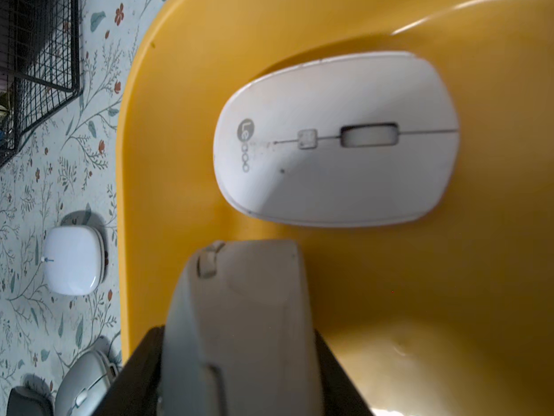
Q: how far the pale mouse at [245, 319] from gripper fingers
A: 3.0cm
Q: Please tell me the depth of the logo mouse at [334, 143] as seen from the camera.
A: 10.1cm
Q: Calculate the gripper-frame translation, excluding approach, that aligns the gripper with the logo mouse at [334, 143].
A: Right by 3.3cm, up by 5.1cm
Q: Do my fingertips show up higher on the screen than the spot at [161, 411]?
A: Yes
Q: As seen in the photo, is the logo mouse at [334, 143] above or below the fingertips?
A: Above
